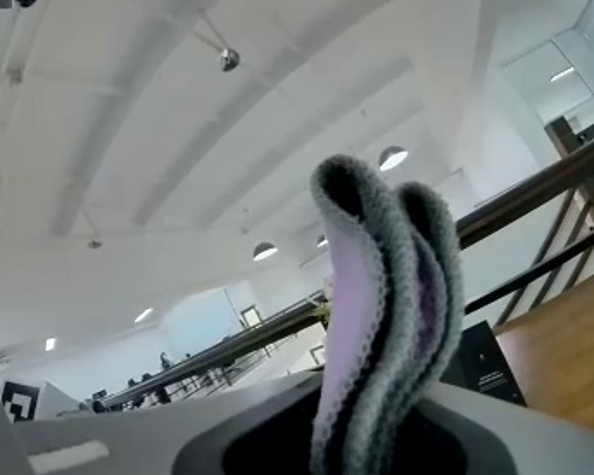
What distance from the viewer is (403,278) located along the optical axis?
6.6 centimetres

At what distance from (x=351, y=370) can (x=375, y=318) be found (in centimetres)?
1.8

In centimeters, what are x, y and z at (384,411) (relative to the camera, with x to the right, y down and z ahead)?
(2.4, 5.2, 6.5)

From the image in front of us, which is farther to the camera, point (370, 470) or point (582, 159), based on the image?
point (582, 159)

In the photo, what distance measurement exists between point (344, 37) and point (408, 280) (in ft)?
14.989

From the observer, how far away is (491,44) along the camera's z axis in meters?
1.850

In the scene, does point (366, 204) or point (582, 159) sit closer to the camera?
point (366, 204)

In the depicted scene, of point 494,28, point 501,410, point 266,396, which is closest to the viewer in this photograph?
point 501,410

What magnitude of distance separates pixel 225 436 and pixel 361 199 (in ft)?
0.253

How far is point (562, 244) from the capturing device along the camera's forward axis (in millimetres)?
1599

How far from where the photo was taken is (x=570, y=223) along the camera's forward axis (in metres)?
1.565

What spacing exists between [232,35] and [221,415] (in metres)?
3.992

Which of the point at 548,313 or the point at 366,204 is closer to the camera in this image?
the point at 366,204

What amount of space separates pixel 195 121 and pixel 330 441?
4.703 meters

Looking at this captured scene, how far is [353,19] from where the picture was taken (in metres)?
3.169

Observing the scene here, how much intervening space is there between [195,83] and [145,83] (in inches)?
26.73

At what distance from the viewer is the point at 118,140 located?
3.637m

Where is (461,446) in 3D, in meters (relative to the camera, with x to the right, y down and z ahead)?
(0.040, 0.054, 0.047)

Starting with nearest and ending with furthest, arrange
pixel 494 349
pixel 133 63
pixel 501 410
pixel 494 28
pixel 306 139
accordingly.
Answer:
pixel 501 410
pixel 494 349
pixel 494 28
pixel 133 63
pixel 306 139

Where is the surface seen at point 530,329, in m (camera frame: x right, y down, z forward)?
(0.631, 0.255, 0.515)

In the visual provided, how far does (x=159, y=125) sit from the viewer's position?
3.779 m

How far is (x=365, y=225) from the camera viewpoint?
0.236 feet

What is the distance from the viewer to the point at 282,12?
9.409 ft
